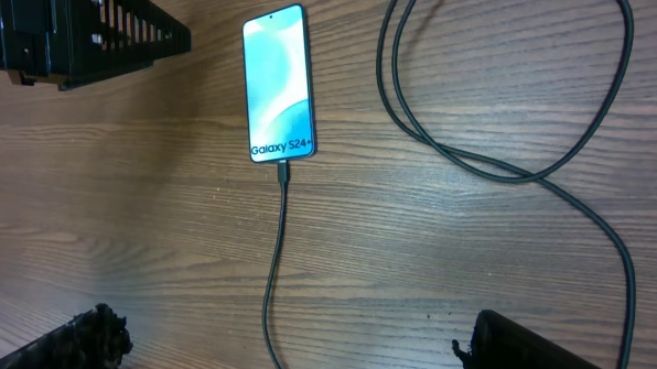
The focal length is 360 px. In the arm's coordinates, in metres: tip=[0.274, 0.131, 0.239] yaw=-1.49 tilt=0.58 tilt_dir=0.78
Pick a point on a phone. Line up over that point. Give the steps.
Phone: pixel (276, 42)
Spot straight below the gripper: (410, 236)
Error right in the image ≈ -0.134 m
Error up in the image ≈ 0.197 m
Image right, in the arm's axes = (cos(yaw), sin(yaw)) = (cos(-1.49), sin(-1.49)) = (0.081, -0.997)
Image up, in the arm's axes = (-sin(yaw), cos(yaw)) = (0.997, 0.081)
Move = error right × image right + error up × image up = -0.134 × (0.081, -0.997) + 0.197 × (0.997, 0.081) = (0.186, 0.150) m
Goal = tip + move = (0.274, 0.131) + (0.186, 0.150) = (0.460, 0.281) m
Distance to move = √(0.186² + 0.150²) = 0.239 m
Lined up before the move (within 0.02 m)? 0.239 ≥ 0.02, so no
